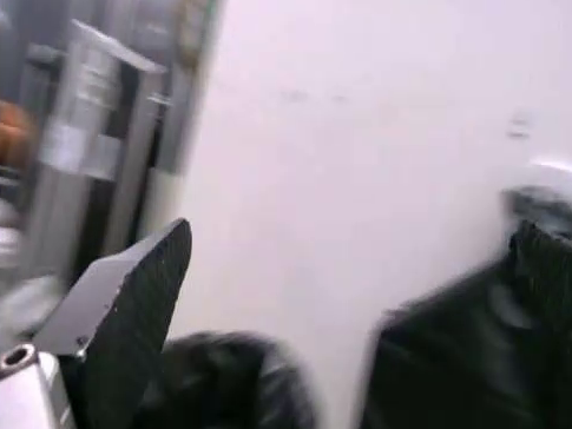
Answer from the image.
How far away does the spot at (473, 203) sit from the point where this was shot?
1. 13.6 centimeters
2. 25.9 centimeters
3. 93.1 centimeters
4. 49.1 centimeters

4

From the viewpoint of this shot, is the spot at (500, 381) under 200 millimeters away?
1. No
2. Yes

1

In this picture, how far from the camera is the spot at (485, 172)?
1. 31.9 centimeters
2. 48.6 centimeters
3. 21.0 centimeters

2

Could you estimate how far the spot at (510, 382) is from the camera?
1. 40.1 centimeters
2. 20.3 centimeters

1

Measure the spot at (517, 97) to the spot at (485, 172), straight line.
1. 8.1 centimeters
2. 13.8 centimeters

1

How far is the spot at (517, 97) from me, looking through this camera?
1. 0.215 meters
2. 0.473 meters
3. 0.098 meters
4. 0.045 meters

2

